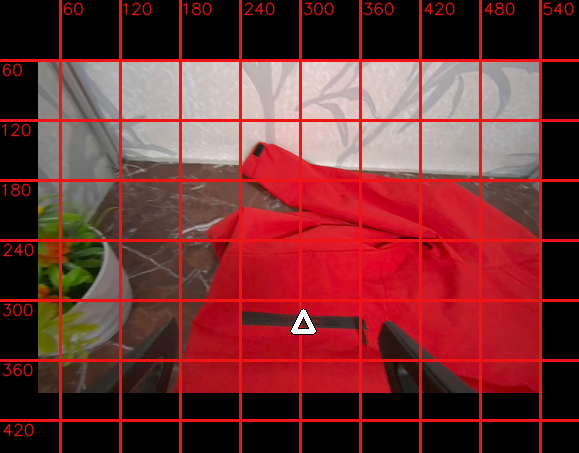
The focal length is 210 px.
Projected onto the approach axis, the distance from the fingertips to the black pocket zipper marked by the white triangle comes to 140 mm.
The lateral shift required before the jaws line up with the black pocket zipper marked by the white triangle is 38 mm right.
